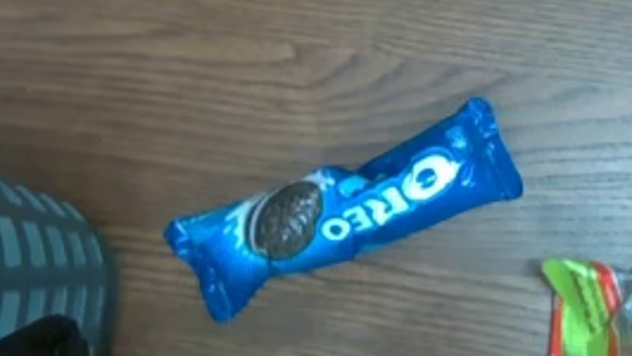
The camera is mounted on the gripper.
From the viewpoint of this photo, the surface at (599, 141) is 43.8 cm away.
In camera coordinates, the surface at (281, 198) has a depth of 44.5 cm.
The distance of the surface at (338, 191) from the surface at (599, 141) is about 15.6 cm.
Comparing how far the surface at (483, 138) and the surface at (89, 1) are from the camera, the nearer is the surface at (483, 138).
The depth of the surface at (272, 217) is 44.0 cm.
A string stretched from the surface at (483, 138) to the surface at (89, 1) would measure 26.2 cm.
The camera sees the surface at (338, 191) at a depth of 43.8 cm.
